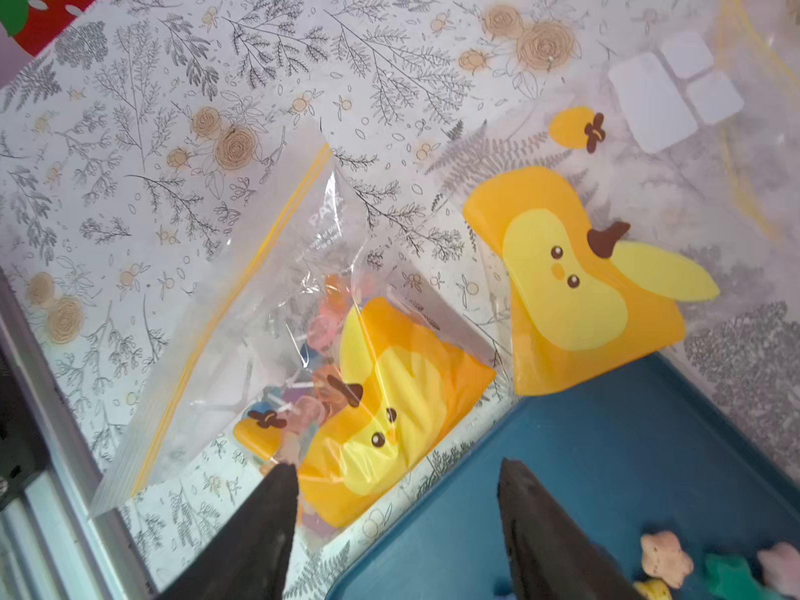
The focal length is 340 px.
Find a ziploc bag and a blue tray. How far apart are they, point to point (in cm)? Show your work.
Ziploc bag: at (686, 155), depth ≈ 23.4 cm
Blue tray: at (636, 455), depth ≈ 20.5 cm
Offset in the image plane ≈ 19.0 cm
Depth offset = 23.4 - 20.5 = 2.9 cm
Total distance = sqrt(offset in the image plane^2 + depth offset^2) = sqrt(19.0^2 + 2.9^2) = 19.2 cm
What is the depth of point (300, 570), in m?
0.229
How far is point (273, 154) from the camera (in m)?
0.286
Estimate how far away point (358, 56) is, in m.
0.288
